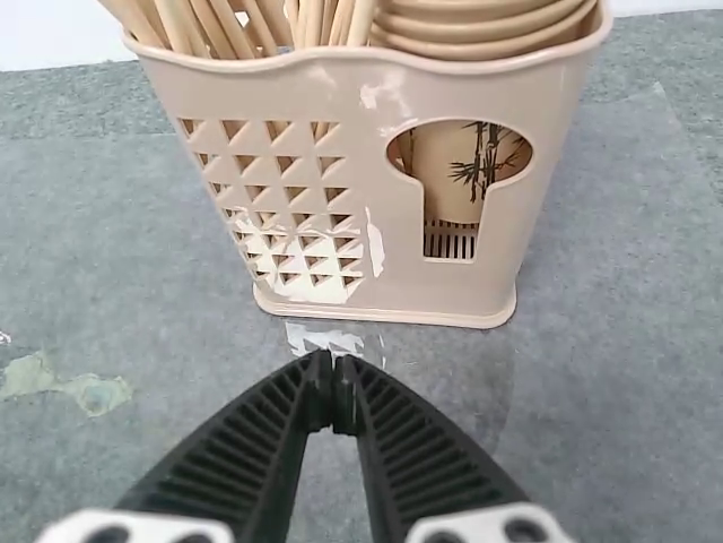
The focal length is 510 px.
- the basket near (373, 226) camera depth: 8 inches.
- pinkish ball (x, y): Can't see any pinkish ball.
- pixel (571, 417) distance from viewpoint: 9 inches.
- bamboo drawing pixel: (469, 169)
